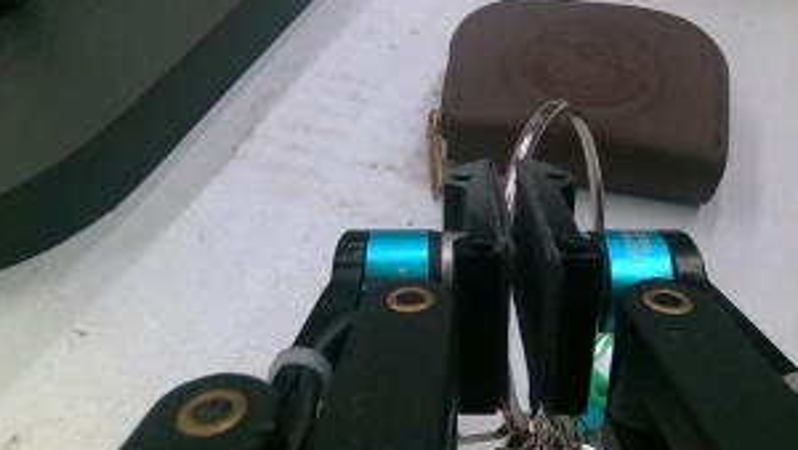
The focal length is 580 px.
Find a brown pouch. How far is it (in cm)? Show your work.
Location: (623, 59)
Edges: (450, 66), (727, 118)
Apparent size = √((727 - 450)² + (118 - 66)²) = 282 px
Physical size ≈ 10.2 cm
Distance from the camera = focal length · physical size / apparent size = 580 · 10.2 / 282 = 21.0 cm
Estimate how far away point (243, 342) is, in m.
0.180
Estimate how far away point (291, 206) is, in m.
0.213
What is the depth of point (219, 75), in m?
0.242
